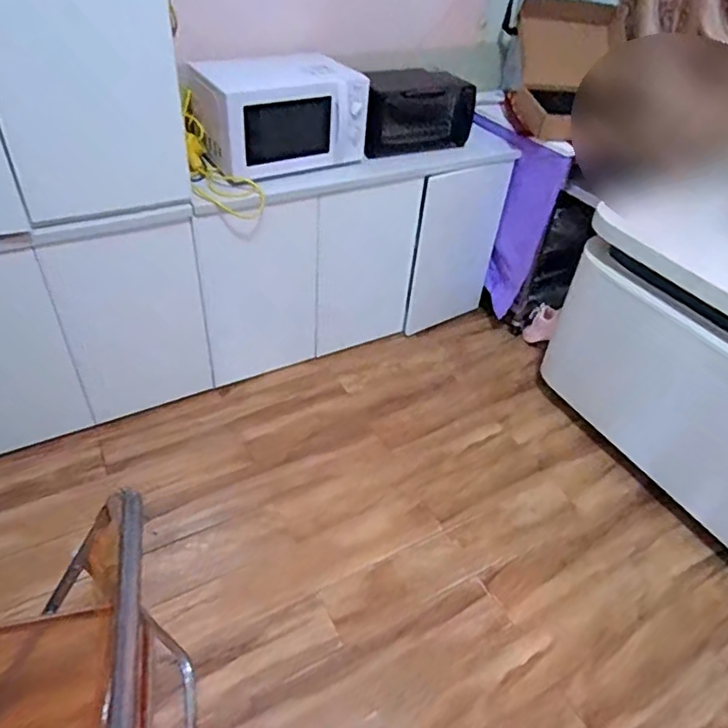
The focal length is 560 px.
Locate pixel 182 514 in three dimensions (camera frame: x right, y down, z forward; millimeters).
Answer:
(-507, 419, 1564)

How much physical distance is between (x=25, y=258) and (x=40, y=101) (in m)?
0.37

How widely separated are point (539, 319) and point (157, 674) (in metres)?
1.67

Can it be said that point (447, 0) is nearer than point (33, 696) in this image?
No

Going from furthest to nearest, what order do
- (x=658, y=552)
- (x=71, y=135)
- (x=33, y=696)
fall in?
(x=658, y=552) > (x=71, y=135) > (x=33, y=696)

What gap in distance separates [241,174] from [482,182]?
86.3 centimetres

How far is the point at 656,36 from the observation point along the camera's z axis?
1781 millimetres

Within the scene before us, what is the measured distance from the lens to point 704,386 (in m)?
1.56

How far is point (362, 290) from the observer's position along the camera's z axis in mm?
1970

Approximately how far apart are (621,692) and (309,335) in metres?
1.33

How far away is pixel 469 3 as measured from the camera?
6.510 ft

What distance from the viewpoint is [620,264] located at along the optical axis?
1727 mm

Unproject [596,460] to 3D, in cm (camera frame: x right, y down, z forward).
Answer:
(74.1, 30.7, 181.6)

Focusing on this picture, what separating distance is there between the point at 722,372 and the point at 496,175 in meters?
0.94

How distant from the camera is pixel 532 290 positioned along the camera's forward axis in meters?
2.10

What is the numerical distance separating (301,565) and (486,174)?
1.39 m

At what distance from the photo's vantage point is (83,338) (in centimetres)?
157.2

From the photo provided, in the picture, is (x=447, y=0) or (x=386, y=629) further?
(x=447, y=0)

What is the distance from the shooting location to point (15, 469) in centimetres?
159.5

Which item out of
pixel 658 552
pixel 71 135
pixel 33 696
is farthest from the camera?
pixel 658 552

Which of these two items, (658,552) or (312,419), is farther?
(312,419)

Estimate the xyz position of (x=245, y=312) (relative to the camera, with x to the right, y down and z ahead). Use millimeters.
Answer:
(-382, -167, 1800)

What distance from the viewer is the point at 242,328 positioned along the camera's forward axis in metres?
1.83
